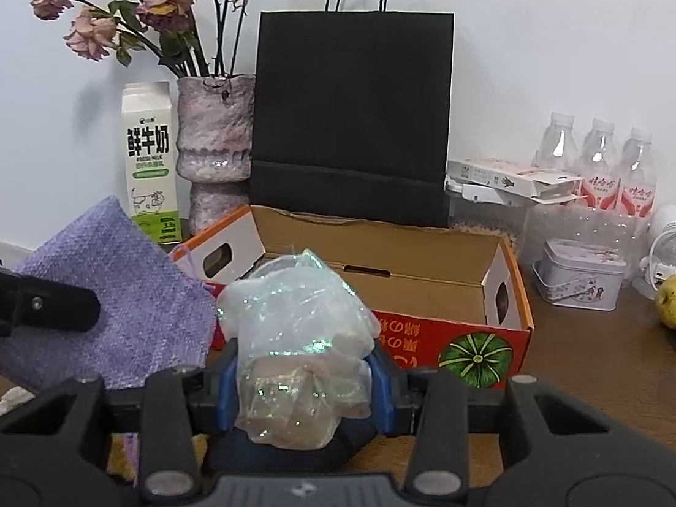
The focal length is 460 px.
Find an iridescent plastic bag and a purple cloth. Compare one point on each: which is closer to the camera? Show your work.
Iridescent plastic bag: at (305, 331), depth ≈ 12.1 cm
Purple cloth: at (155, 324), depth ≈ 21.3 cm
Compare the depths: 12.1 < 21.3
Closer: iridescent plastic bag
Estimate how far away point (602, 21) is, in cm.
47.5
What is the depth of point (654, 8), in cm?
43.5
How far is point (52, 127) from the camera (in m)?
0.85
